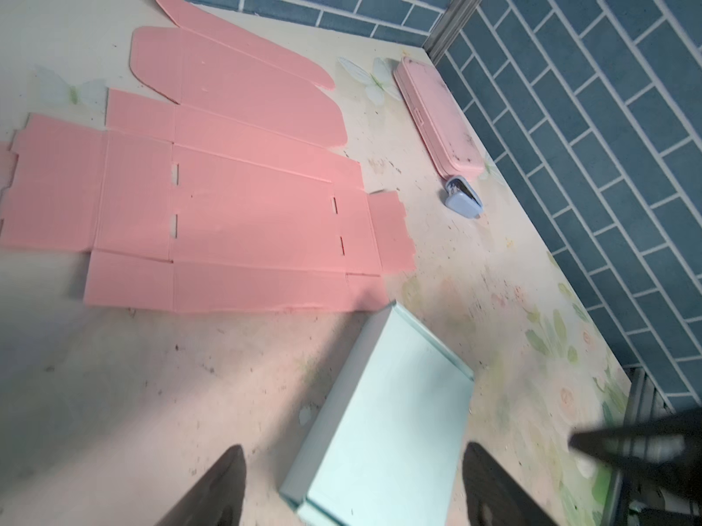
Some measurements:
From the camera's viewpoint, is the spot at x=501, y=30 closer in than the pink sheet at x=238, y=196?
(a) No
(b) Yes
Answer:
a
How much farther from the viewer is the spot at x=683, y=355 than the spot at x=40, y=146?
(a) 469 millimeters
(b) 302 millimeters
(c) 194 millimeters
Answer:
b
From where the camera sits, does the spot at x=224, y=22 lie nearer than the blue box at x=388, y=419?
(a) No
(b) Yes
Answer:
a
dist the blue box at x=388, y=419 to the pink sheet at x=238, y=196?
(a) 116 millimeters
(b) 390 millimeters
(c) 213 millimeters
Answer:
c
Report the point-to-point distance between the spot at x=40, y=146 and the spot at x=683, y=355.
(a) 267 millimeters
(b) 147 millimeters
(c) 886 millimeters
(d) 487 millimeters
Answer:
c
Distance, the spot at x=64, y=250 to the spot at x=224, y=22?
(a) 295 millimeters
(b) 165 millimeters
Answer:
a
